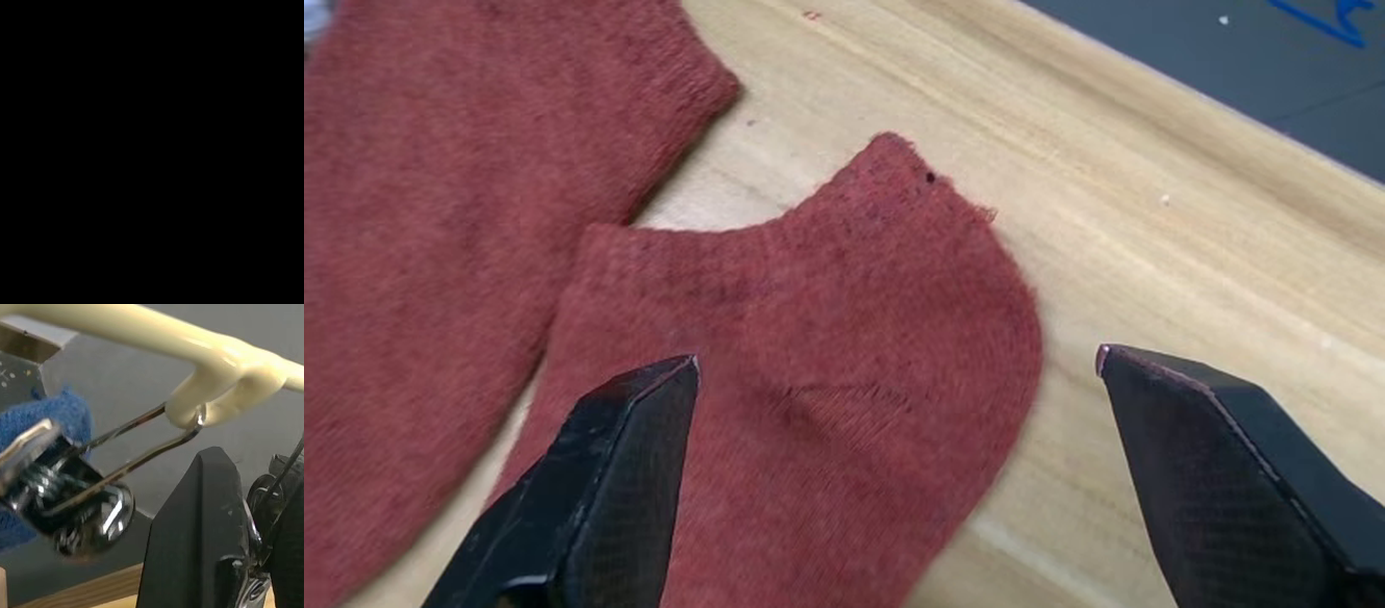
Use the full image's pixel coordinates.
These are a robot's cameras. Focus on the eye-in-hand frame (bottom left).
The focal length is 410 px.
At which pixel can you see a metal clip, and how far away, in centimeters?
[277,507], 8.2 centimeters

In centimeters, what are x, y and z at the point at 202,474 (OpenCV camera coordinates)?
(1.0, 0.3, 7.9)

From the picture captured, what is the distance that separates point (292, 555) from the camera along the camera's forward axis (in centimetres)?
7.4

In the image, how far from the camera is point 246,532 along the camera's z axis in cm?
6.6

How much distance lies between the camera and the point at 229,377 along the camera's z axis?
67 millimetres

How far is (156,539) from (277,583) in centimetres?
2.7

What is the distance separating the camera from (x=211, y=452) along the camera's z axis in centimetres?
8.6

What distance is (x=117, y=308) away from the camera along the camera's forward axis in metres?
0.059

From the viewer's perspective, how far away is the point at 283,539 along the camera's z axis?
0.078 m

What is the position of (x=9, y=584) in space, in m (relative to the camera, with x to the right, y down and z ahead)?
(-0.304, 0.277, 0.950)

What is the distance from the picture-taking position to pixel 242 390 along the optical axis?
72 mm

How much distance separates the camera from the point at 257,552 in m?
0.081
